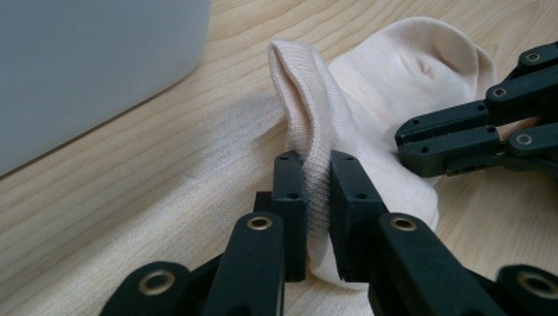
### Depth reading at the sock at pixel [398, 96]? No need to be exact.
18 cm

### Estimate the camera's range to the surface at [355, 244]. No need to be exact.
7 cm

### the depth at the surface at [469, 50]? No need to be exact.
18 cm

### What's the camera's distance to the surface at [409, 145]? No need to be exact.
13 cm

